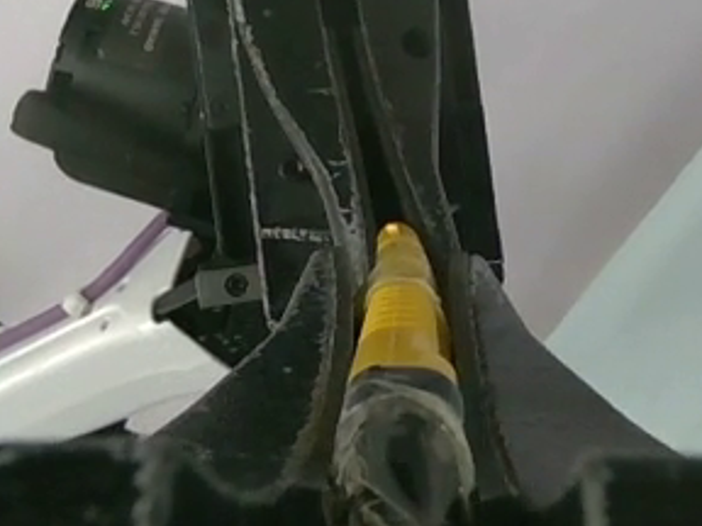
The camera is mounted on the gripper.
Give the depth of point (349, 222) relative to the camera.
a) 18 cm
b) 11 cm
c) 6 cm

a

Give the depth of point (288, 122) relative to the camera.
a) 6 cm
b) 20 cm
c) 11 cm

b

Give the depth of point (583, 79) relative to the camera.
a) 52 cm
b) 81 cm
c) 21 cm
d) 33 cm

b

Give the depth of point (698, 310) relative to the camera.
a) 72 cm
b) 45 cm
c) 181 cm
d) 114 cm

a

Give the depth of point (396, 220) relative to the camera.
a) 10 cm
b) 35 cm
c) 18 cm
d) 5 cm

c

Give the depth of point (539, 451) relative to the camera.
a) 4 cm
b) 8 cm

b

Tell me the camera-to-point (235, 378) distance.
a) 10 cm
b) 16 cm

a

